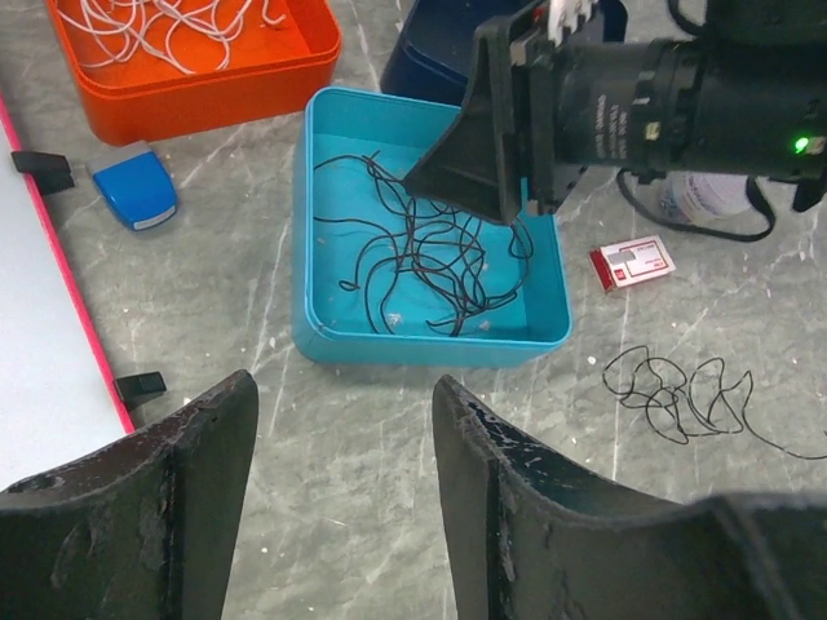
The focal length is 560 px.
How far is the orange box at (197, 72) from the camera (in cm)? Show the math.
Real size: about 17.4 cm
Endpoints: (71, 72), (332, 72)
Size in pixels = 332 - 71 = 261 px
Distance = focal length * real size / size in pixels = 560 * 17.4 / 261 = 37.3 cm
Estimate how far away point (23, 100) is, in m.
0.382
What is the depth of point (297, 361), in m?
0.379
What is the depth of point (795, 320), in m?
0.526
